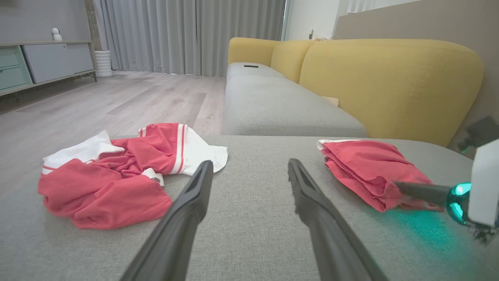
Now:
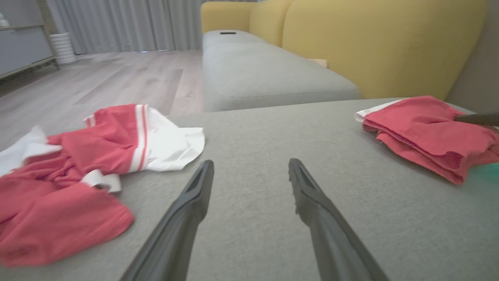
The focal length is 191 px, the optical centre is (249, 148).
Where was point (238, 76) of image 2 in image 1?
[257, 106]
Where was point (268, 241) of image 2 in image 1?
[271, 235]
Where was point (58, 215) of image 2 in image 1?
[127, 194]
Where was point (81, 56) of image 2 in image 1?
[116, 72]
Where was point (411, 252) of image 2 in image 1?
[381, 259]
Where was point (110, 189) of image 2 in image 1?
[160, 183]
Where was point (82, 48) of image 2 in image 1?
[119, 65]
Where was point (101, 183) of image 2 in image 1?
[155, 177]
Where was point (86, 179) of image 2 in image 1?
[145, 173]
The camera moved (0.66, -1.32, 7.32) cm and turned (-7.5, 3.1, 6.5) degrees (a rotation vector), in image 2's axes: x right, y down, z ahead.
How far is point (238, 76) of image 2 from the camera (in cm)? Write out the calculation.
Match in image 1: (257, 106)
Lens distortion: small
Without the rotation = (257, 106) rotated by (7.5, -3.1, -6.5) degrees = (240, 79)
Shift in y = 79 - 76 = 3 px, too small to triangulate
Depth: about 69.1 cm
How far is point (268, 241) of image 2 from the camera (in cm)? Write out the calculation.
Match in image 1: (271, 235)
Lens distortion: small
Without the rotation = (271, 235) rotated by (7.5, -3.1, -6.5) degrees = (268, 204)
Shift in y = 204 - 241 = -37 px
Pixels from centre = 204 - 148 = 56 px
Depth = (focal length * move down - pixels from centre * move ahead) / shift = (191 * (-1.32) - 56 * 7.32) / (-37) = (-252.12 - 409.92) / (-37) = -662.04 / (-37) = 17.9 cm
